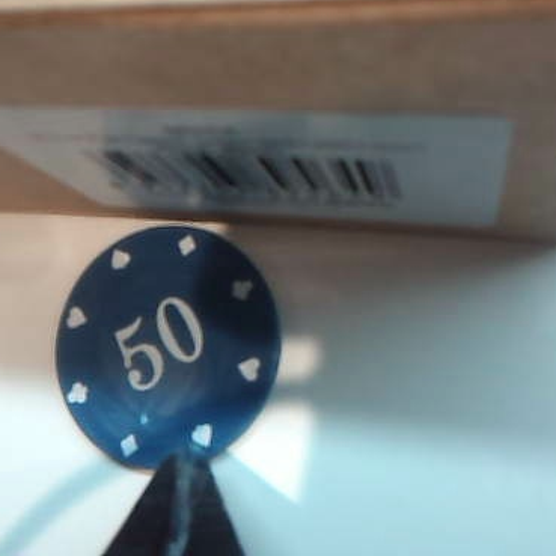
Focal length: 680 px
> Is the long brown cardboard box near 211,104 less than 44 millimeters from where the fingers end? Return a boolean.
False
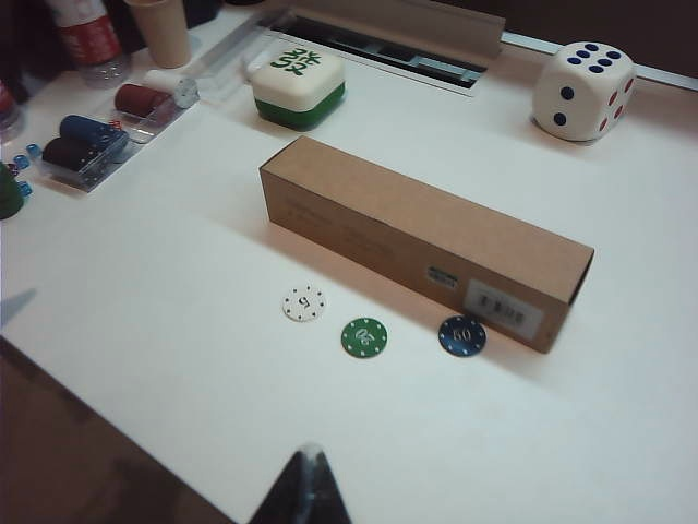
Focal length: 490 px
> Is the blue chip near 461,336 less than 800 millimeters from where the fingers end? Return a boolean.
True
